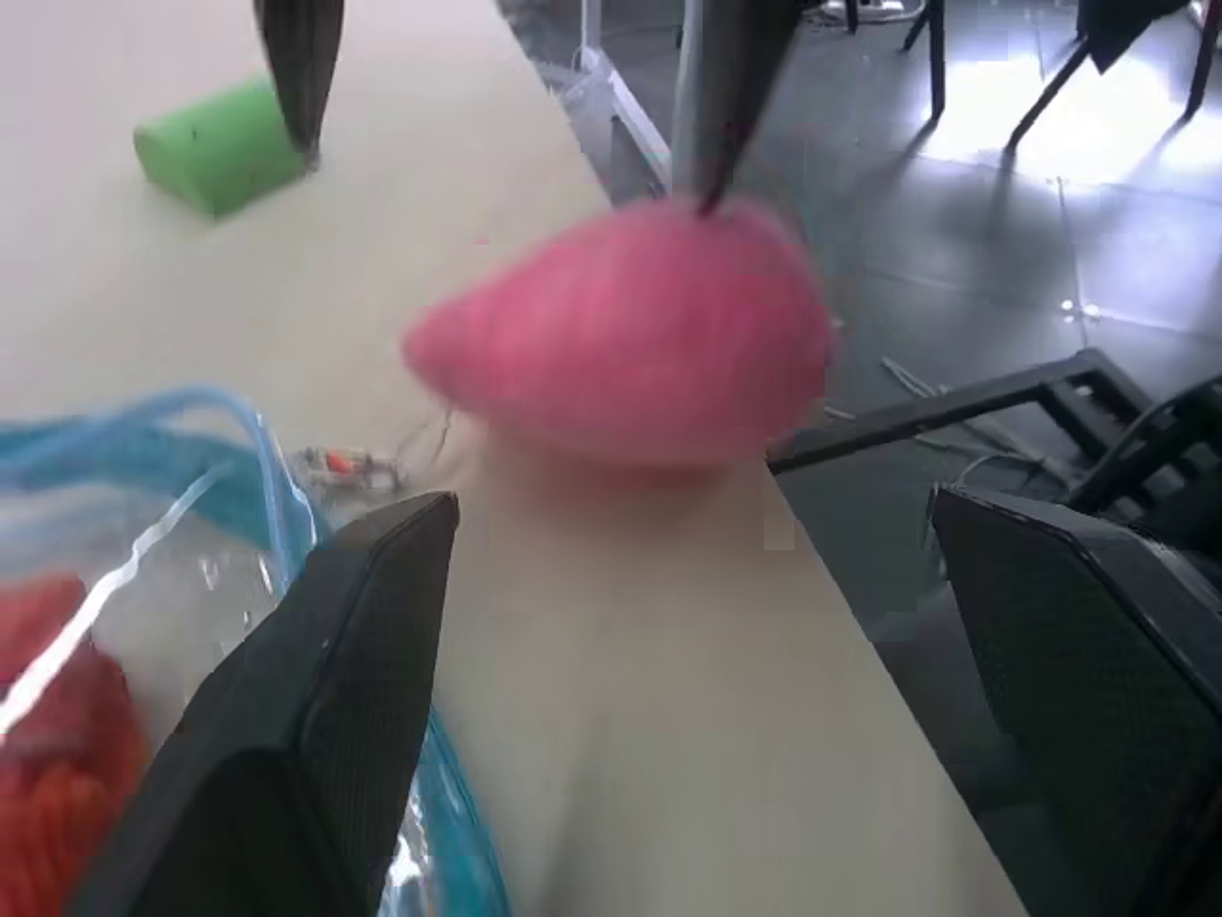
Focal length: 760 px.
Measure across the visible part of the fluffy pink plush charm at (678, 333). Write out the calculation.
Actual span ≈ 9.1 cm
Endpoints: (407, 333), (829, 333)
Span in the image = 829 - 407 = 422 px
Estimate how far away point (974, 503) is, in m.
0.094
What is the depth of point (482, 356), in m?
0.154
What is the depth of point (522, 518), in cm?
20.1
